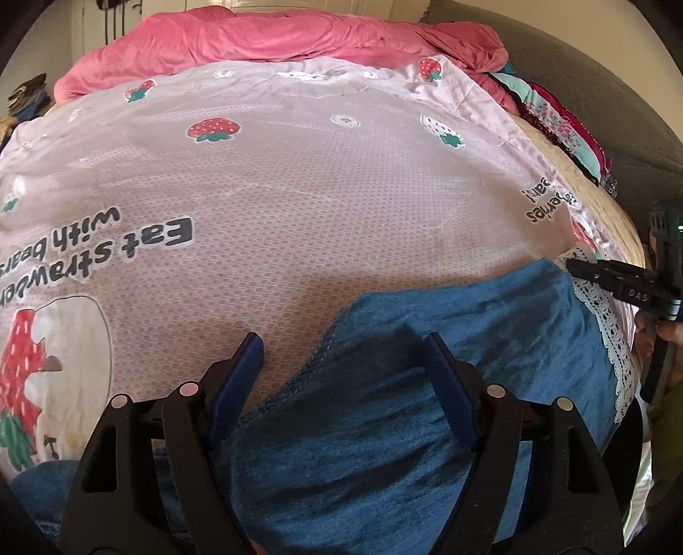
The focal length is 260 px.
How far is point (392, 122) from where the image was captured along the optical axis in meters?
0.301

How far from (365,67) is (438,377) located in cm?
58.0

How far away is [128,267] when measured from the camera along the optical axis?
0.124m

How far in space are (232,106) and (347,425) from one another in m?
0.347

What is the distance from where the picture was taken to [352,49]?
20.50 inches

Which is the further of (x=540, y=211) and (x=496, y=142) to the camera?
(x=496, y=142)

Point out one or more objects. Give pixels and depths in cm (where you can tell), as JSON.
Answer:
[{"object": "white lace hem", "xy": [615, 341]}, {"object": "crumpled pink duvet", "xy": [255, 38]}, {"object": "pale pink sheet", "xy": [298, 192], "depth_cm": 18.7}]

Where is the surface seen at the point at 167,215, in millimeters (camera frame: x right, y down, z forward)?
(-120, -39, 150)

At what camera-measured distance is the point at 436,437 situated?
9.5 centimetres

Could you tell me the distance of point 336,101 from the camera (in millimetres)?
315

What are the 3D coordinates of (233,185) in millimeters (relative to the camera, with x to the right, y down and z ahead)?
(-81, -65, 179)

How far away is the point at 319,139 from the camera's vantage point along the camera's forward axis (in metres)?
0.239

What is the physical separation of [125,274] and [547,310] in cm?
27.7

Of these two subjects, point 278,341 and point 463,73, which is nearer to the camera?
point 278,341

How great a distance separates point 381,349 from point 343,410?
0.105 ft

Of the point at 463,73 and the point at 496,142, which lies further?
the point at 463,73

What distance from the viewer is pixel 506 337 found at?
128mm

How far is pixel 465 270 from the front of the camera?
17.8 centimetres
